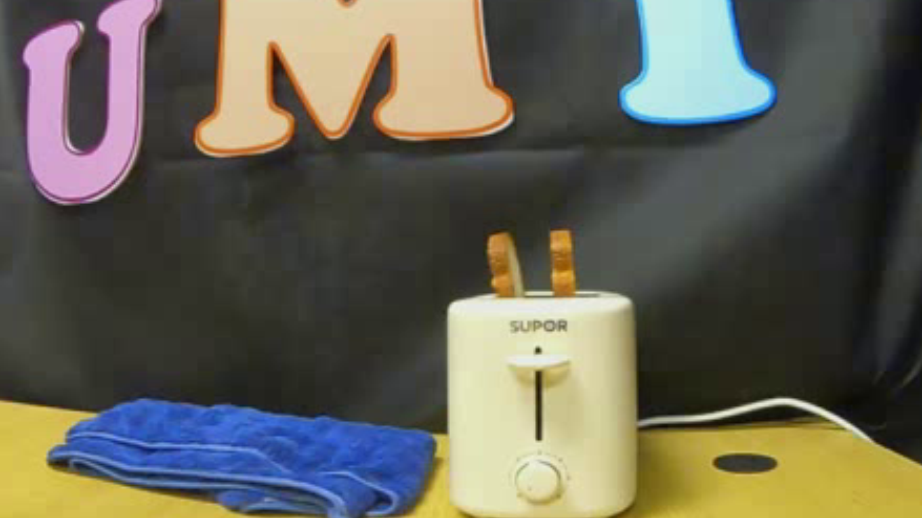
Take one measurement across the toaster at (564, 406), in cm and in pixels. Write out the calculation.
Physical size ~ 13.5 cm
Endpoints: (448, 406), (635, 406)
Size in pixels = 635 - 448 = 187 px
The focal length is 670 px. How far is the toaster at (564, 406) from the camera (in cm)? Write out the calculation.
Distance from the camera = focal length * physical size / size in pixels = 670 * 13.5 / 187 = 48.4 cm
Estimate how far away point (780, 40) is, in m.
0.761
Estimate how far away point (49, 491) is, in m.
0.453
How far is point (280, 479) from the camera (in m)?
0.487
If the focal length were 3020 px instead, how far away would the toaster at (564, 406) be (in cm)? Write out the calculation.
Distance from the camera = focal length * physical size / size in pixels = 3020 * 13.5 / 187 = 218.0 cm
